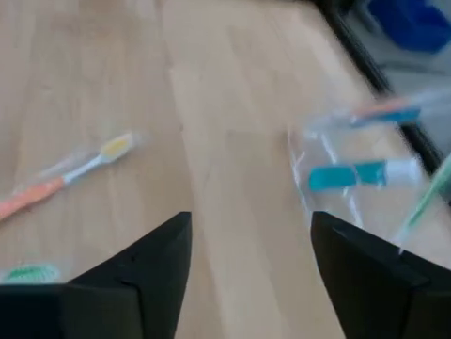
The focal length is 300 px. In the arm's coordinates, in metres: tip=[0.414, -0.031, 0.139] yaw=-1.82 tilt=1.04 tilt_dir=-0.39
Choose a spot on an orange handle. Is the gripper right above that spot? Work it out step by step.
Orange handle: pixel (31, 196)
Going straight down, the gripper lands at: (191, 313)
Offset right in the picture ≈ -0.129 m
Offset up in the picture ≈ 0.071 m
Picture right, in the arm's axes = (cos(yaw), sin(yaw)) = (cos(-1.82), sin(-1.82)) = (-0.247, -0.969)
Picture up, in the arm's axes = (-sin(yaw), cos(yaw)) = (0.969, -0.247)
Move = offset right · picture right + offset up · picture up = -0.129 · (-0.247, -0.969) + 0.071 · (0.969, -0.247) = (0.101, 0.107) m
New position = tip + move = (0.414, -0.031) + (0.101, 0.107) = (0.515, 0.076) m
Length of the move = √(0.101² + 0.107²) = 0.147 m
Lined up (within 0.02 m)? 0.147 ≥ 0.02, so no
